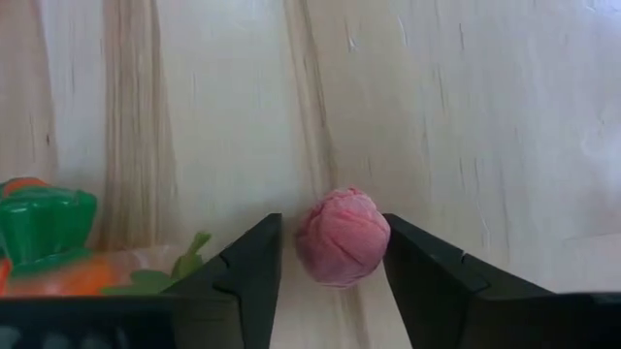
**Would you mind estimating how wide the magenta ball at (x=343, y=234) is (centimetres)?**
~2.7 centimetres

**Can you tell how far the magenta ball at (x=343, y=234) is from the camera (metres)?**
~0.088 metres

